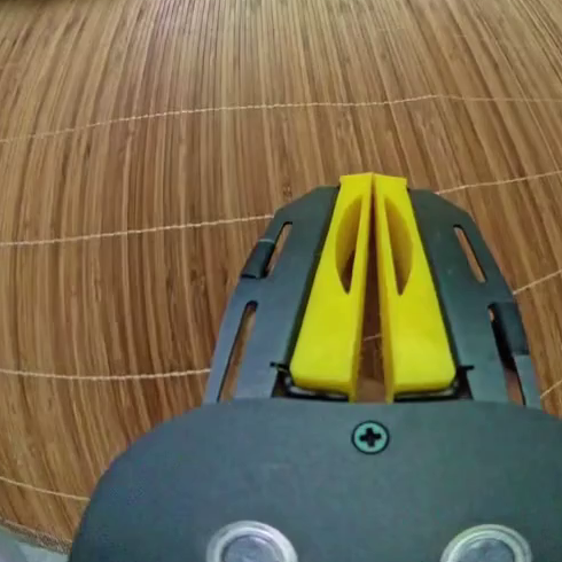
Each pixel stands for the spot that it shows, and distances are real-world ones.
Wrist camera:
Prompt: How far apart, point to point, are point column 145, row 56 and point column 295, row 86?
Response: 124 millimetres

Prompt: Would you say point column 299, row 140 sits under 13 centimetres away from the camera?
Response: No

